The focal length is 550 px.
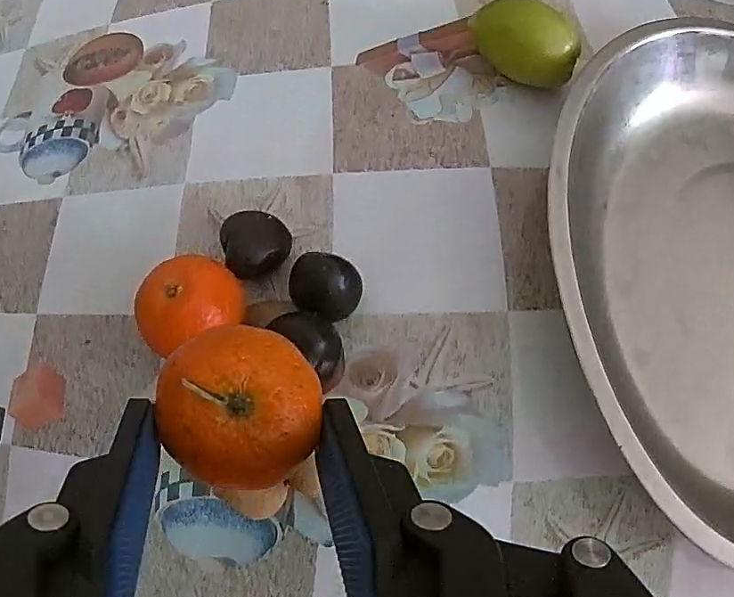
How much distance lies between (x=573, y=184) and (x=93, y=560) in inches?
7.09

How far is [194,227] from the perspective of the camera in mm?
219

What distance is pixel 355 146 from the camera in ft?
0.742

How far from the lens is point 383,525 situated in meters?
0.080

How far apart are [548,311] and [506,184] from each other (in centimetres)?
5.5

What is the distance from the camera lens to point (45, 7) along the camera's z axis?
284 millimetres

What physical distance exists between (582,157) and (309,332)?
0.391 ft

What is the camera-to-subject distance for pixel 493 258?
0.205m

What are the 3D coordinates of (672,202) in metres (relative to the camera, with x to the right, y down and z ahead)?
(0.135, -0.038, 0.207)

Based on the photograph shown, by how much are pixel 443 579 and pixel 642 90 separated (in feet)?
0.729

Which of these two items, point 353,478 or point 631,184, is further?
point 631,184

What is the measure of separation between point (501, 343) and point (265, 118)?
0.140 meters

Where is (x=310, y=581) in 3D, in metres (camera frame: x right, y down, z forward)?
(-0.015, 0.097, 0.170)

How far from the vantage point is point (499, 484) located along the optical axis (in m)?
0.178

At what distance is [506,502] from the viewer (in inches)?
6.91

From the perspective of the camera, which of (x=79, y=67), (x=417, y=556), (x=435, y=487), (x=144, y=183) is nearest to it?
(x=417, y=556)

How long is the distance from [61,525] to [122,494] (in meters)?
0.013

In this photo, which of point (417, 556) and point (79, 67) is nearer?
point (417, 556)

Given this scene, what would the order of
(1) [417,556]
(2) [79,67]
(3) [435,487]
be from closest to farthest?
(1) [417,556]
(3) [435,487]
(2) [79,67]

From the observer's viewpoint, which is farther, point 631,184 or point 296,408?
point 631,184

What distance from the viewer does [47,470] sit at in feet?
0.606

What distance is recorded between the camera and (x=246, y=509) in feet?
0.532

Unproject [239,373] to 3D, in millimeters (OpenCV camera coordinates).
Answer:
(-25, 15, 106)
